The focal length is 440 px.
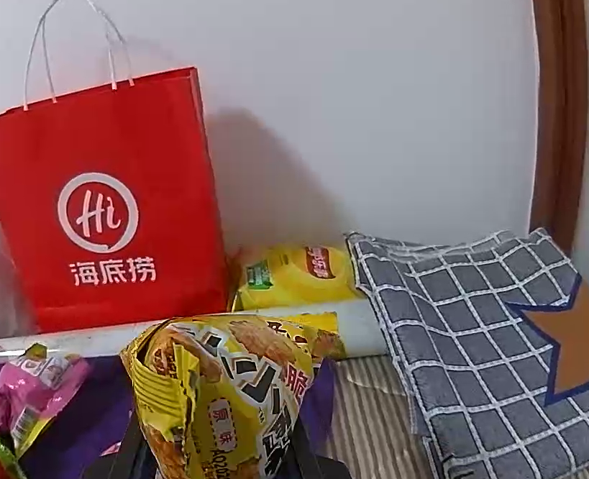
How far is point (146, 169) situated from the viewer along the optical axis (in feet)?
1.256

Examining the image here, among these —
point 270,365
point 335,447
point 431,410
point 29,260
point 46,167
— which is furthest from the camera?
point 29,260

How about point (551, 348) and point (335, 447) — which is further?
point (551, 348)

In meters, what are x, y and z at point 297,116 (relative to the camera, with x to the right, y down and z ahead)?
(0.007, -0.147, 0.516)

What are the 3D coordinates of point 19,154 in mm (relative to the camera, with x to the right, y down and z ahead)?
(-257, -92, 361)

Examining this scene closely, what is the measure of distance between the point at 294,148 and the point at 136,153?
0.211 meters

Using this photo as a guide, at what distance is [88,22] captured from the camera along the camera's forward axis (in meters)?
0.433

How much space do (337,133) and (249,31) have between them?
159mm

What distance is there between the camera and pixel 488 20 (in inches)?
19.38

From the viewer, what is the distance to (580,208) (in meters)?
0.534

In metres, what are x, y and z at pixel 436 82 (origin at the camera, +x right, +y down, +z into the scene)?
(0.183, -0.201, 0.519)

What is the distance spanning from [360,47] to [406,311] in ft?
1.023

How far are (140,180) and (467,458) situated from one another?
357 millimetres

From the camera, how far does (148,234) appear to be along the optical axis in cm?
40.9

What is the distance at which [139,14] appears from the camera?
1.445ft

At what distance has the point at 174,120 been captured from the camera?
14.33 inches

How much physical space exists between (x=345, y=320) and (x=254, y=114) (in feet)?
0.846

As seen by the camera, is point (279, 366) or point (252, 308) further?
point (252, 308)

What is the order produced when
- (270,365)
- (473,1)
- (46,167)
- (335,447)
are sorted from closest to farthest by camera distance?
(270,365) → (335,447) → (46,167) → (473,1)

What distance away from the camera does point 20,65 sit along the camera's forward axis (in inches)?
17.08

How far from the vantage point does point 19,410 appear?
0.965 feet

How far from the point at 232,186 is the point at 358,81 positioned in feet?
0.662

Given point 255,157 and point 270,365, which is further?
point 255,157
